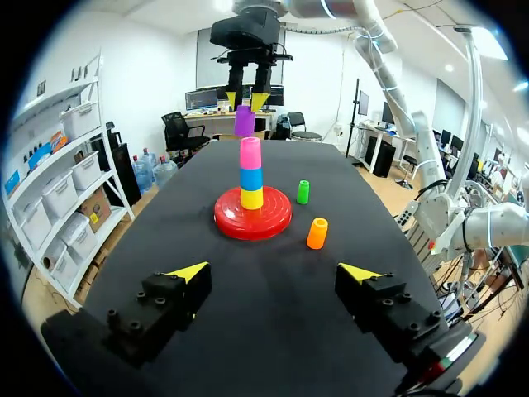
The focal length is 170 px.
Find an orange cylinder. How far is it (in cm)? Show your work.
Location: (316, 233)
Endpoints: (314, 249), (321, 217)
Size in the image = √((321 − 314)² + (249 − 217)²) = 33 px
Actual size ≈ 6.0 cm
Distance = focal length × actual size / size in the image = 170 × 6.0 / 33 = 30.9 cm
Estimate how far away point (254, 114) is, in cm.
26.7
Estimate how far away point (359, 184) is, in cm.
53.6
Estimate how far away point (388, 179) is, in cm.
241.5
